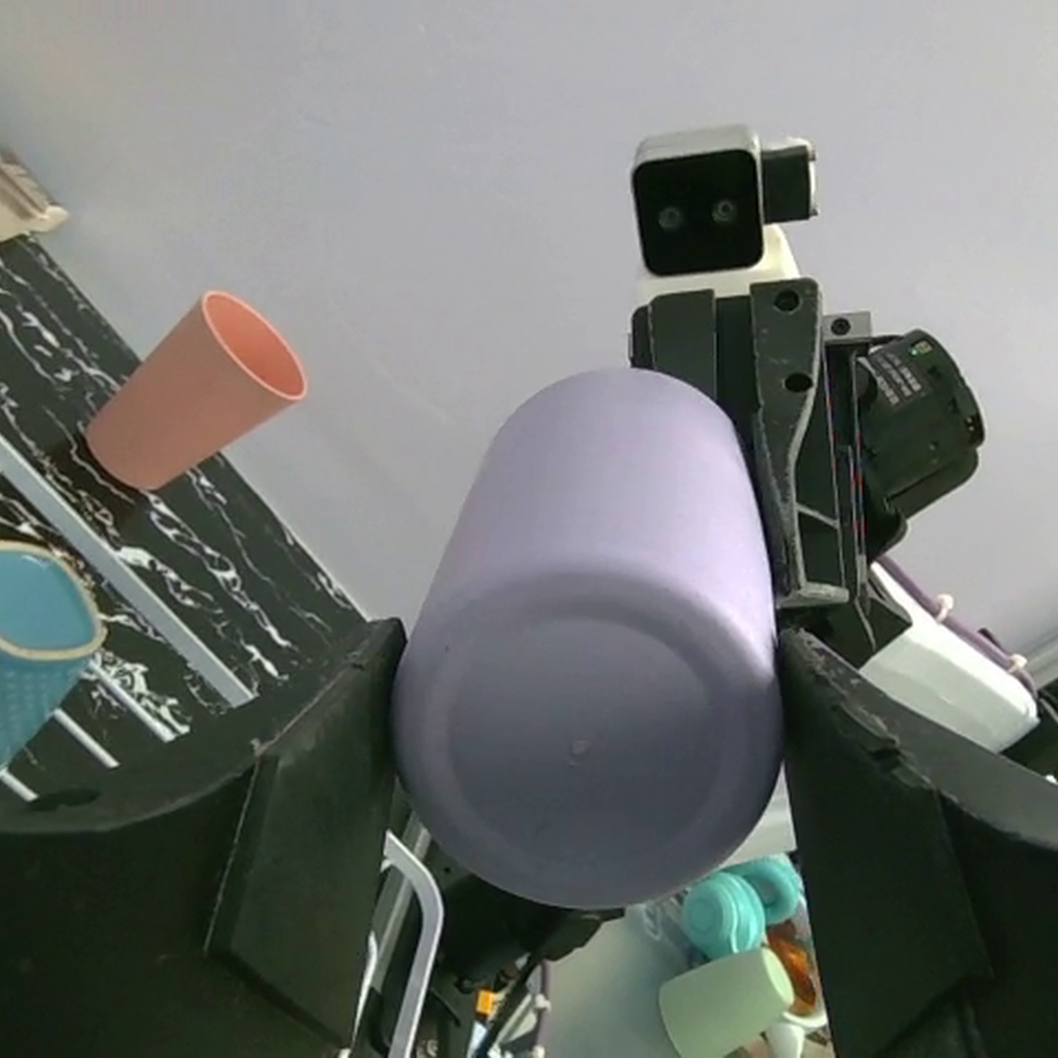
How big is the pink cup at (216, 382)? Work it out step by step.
Actual size: about 14.5 cm
Endpoints: (119, 480), (272, 327)
Size in pixels = sqrt((272 - 119)^2 + (480 - 327)^2) = 216 px
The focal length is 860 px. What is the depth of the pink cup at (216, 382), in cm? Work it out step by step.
Depth = focal length * actual size / size in pixels = 860 * 14.5 / 216 = 57.7 cm
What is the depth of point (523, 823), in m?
0.13
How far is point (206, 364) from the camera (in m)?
0.53
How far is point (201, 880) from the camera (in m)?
0.07
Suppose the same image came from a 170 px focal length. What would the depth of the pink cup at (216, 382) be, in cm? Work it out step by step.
Depth = focal length * actual size / size in pixels = 170 * 14.5 / 216 = 11.4 cm
